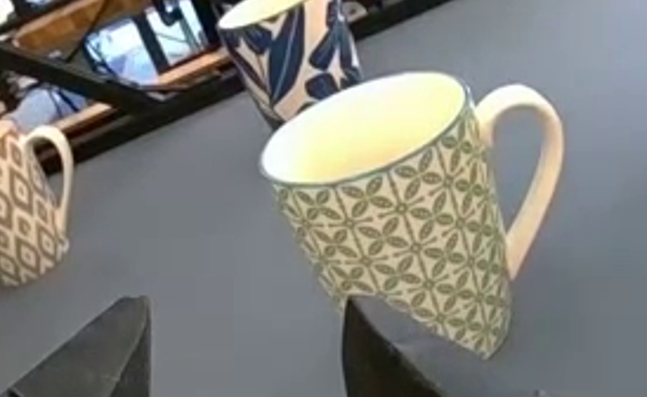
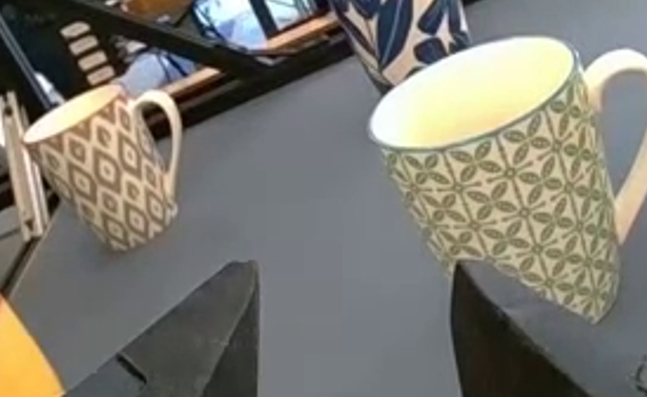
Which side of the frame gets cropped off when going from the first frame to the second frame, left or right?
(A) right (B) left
A
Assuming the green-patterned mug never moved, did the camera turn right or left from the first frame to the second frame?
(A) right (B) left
B
